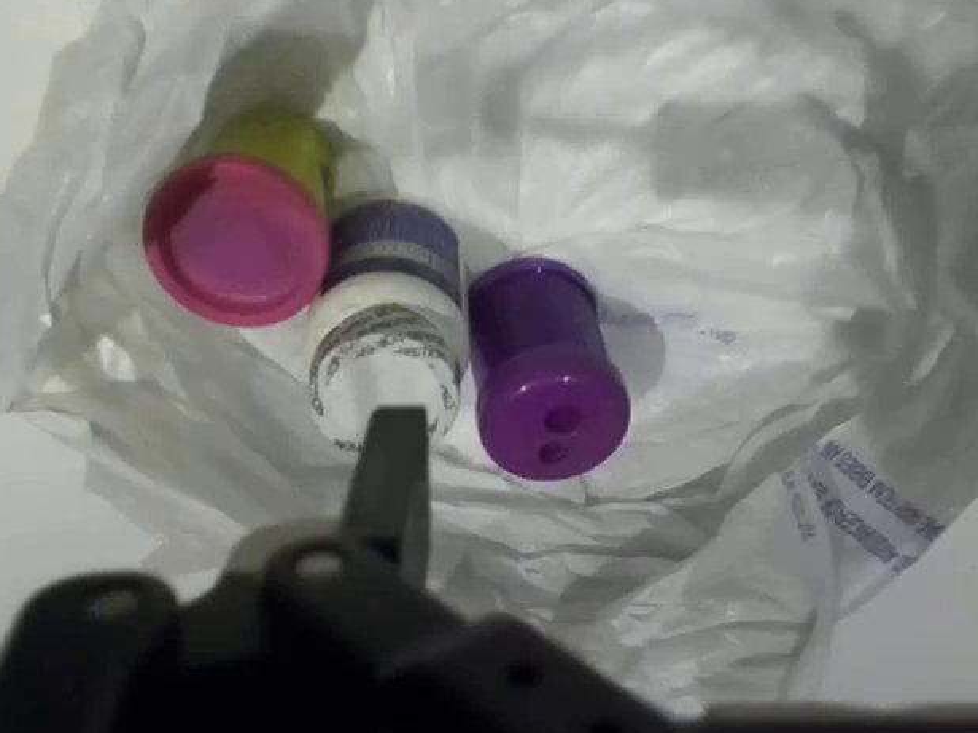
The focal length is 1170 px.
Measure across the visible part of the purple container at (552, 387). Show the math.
Actual span ≈ 7.0 cm
Edge pixels: (540, 258), (559, 478)
Apparent span = √((559 - 540)² + (478 - 258)²) = 221 px
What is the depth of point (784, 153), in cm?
35.4
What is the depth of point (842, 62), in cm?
32.9
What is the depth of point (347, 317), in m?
0.309
